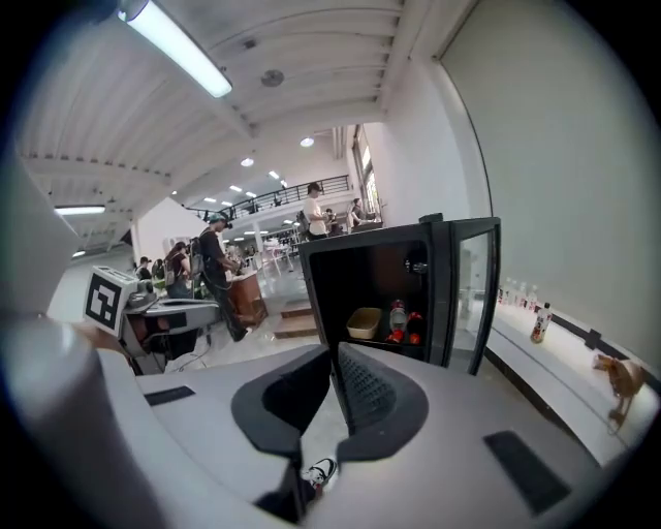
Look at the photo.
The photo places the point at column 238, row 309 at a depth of 2.66 m.
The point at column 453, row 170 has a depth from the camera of 1.12 m.
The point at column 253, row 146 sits 2.29 m from the camera.
